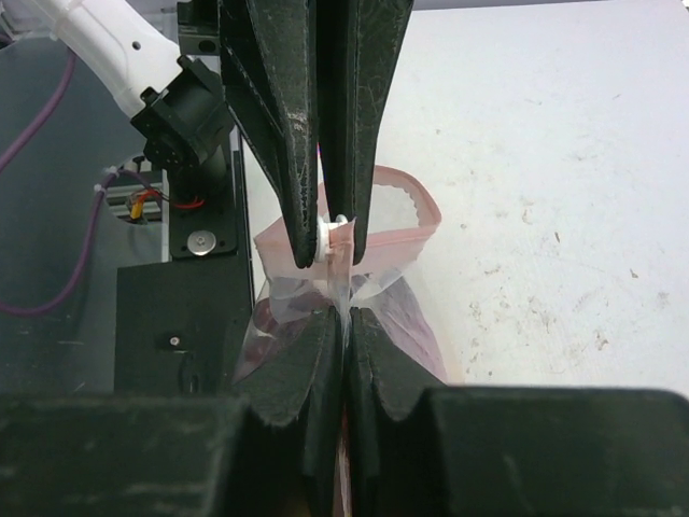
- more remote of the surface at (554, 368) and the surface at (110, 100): the surface at (110, 100)
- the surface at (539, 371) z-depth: 46.5 cm
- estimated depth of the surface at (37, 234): 50.1 cm
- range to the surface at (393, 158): 56.7 cm
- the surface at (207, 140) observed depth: 42.6 cm
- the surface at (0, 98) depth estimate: 57.6 cm
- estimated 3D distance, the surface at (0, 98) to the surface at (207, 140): 34.7 cm
